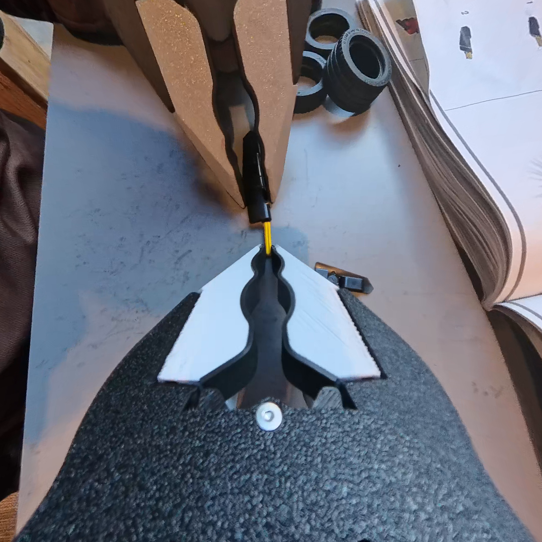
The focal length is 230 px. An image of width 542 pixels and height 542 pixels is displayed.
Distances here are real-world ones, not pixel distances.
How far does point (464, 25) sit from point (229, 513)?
29.9 centimetres

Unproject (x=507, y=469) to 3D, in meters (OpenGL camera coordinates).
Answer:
(0.127, -0.107, -0.122)

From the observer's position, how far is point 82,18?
0.19 meters

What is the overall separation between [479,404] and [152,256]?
220mm

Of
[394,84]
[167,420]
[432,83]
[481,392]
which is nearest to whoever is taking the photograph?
[167,420]

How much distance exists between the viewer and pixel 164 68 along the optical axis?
4.38 inches

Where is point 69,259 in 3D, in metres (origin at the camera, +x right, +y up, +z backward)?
(-0.142, 0.008, -0.160)

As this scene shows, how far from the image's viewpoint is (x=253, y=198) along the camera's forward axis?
156 millimetres

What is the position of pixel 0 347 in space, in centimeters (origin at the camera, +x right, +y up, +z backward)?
(-17.4, -4.9, -14.7)

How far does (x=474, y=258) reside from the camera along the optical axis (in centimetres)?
13.8

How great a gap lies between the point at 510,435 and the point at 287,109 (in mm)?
216

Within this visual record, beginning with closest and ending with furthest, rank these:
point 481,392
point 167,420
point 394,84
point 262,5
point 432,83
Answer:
point 167,420
point 262,5
point 481,392
point 432,83
point 394,84

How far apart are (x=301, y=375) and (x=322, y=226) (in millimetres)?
110

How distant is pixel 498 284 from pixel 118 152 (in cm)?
27.0

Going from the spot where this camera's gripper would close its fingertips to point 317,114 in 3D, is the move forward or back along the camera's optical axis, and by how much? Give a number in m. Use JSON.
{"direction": "forward", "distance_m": 0.023}

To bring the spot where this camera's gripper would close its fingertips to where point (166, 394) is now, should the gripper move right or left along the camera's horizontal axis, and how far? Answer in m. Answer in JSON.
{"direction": "left", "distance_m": 0.027}

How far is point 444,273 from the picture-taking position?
0.479 feet

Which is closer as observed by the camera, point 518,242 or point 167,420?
point 167,420

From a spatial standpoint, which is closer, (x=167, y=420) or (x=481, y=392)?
(x=167, y=420)

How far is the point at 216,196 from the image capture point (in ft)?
0.54

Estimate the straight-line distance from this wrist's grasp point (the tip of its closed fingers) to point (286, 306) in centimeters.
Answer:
5.5

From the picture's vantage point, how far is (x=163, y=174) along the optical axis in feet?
0.56

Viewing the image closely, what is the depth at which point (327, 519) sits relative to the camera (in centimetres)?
3.8

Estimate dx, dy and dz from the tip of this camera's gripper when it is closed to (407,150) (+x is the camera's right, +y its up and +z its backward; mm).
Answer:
(100, 74, -13)

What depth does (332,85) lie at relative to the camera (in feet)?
0.51

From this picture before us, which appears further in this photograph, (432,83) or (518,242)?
(432,83)

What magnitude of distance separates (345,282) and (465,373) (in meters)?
0.09
